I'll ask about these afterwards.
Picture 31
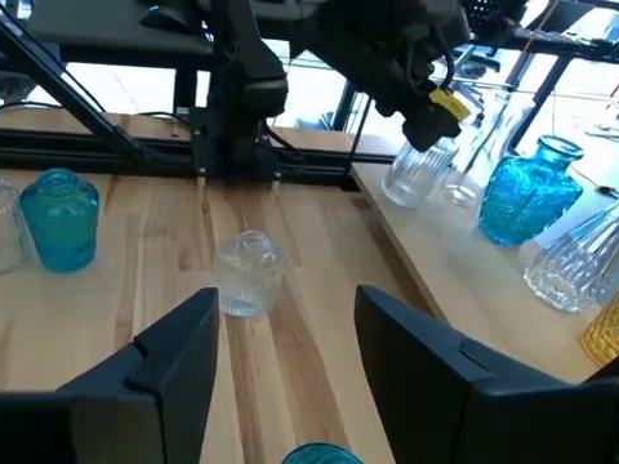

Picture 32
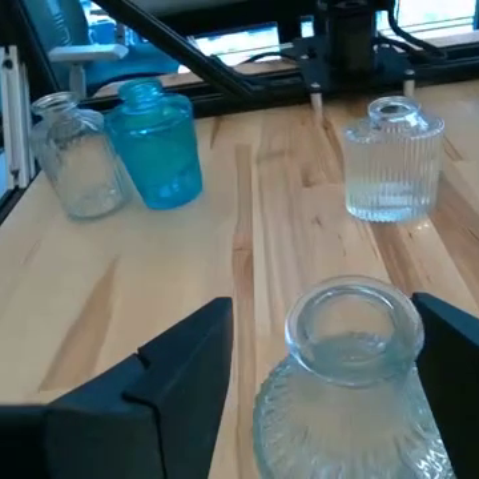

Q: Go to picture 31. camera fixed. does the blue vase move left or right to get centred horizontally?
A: right
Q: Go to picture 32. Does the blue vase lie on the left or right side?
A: left
